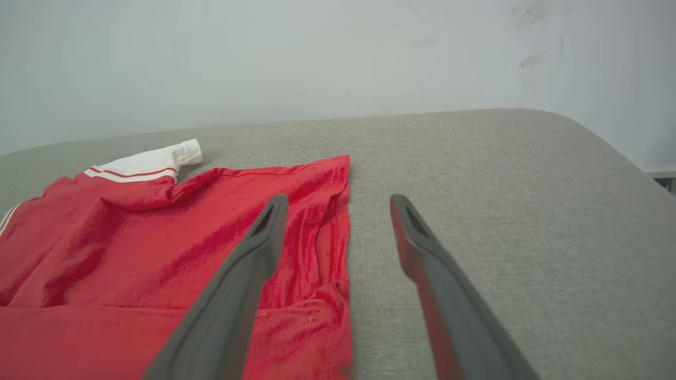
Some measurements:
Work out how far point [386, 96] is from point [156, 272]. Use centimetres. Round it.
51
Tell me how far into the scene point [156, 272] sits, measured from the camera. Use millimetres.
208
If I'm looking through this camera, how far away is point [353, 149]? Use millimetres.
332
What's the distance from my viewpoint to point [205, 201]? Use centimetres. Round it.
27
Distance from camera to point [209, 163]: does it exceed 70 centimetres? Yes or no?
No.
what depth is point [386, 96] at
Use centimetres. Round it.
56
